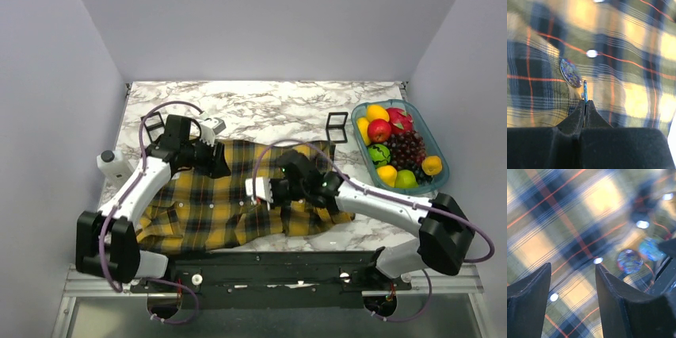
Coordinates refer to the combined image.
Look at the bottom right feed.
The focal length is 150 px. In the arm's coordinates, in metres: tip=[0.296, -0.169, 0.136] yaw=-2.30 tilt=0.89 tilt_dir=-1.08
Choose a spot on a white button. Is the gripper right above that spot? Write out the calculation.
White button: pixel (598, 260)
Going straight down, the gripper lands at: (549, 255)
Error right in the picture ≈ 0.089 m
Error up in the picture ≈ -0.011 m
Picture right, in the arm's axes = (cos(yaw), sin(yaw)) = (cos(-2.30), sin(-2.30)) = (-0.666, -0.746)
Picture up, in the arm's axes = (-sin(yaw), cos(yaw)) = (0.746, -0.666)
Move = error right * picture right + error up * picture up = 0.089 * (-0.666, -0.746) + (-0.011) * (0.746, -0.666) = (-0.067, -0.059) m
Target = tip + move = (0.296, -0.169) + (-0.067, -0.059) = (0.229, -0.228) m
Distance to move = sqrt((-0.067)^2 + (-0.059)^2) = 0.089 m
Lined up (within 0.02 m)? 0.089 >= 0.02, so no
